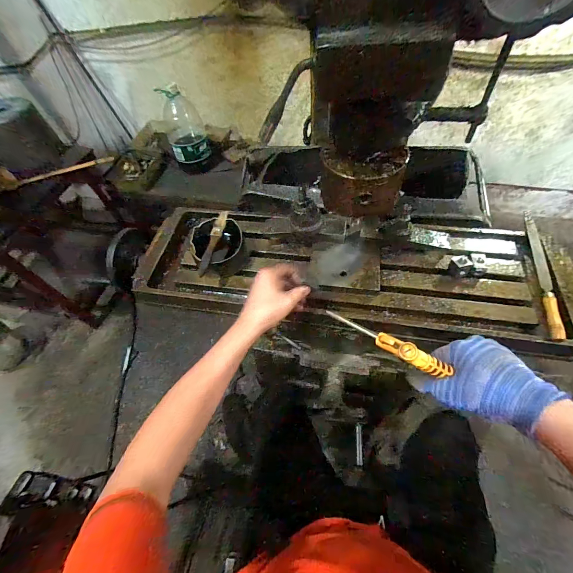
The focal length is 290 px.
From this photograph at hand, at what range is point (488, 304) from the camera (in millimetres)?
511

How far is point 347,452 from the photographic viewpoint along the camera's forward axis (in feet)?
2.041

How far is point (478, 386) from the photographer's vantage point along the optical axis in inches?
11.44

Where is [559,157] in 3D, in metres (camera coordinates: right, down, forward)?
(1.350, -0.638, 1.459)

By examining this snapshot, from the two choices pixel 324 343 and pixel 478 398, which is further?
pixel 324 343

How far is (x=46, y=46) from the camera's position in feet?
5.001

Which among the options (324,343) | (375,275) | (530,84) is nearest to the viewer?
(375,275)

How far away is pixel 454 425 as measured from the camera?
575mm

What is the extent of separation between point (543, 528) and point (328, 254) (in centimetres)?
134.2

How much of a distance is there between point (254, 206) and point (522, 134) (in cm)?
150.4

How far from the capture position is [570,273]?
1.706ft

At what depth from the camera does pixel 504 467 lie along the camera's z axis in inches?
45.81

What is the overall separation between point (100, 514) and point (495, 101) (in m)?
1.877

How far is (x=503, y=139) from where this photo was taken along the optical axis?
1460mm

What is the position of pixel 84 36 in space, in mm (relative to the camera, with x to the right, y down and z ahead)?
(-1030, -1274, 1501)

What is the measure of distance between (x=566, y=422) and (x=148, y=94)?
2316mm

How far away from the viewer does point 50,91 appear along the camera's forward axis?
64.45 inches

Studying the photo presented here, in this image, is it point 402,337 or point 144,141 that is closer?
point 402,337

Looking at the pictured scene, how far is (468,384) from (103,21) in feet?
7.956

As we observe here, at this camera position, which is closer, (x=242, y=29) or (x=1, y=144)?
(x=1, y=144)

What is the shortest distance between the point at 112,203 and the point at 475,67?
1.791 meters

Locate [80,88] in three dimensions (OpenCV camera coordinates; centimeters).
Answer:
(-114.4, -110.1, 163.6)

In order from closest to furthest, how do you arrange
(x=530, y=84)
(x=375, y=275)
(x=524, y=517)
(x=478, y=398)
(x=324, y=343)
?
1. (x=478, y=398)
2. (x=375, y=275)
3. (x=324, y=343)
4. (x=524, y=517)
5. (x=530, y=84)
